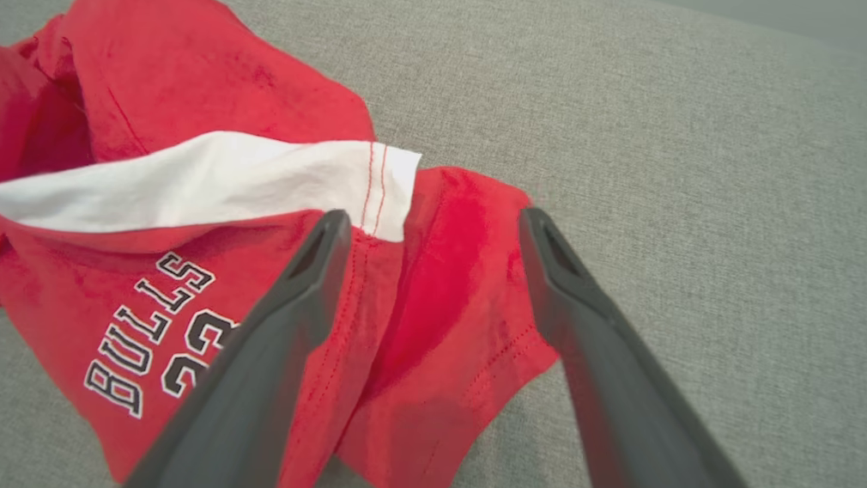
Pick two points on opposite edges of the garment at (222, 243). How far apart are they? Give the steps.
Physical span ≈ 16.0 cm
Edges: (100, 439), (326, 78)
Span in pixels = √((326 - 100)² + (439 - 78)²) = 426 px
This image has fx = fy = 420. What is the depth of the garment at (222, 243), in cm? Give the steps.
Distance = focal length · physical span / span in pixels = 420 · 16.0 / 426 = 15.8 cm
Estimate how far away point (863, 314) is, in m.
0.195
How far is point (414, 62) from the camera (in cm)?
25.6
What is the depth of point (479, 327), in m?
0.165
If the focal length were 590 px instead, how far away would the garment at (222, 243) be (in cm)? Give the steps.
Distance = focal length · physical span / span in pixels = 590 · 16.0 / 426 = 22.2 cm
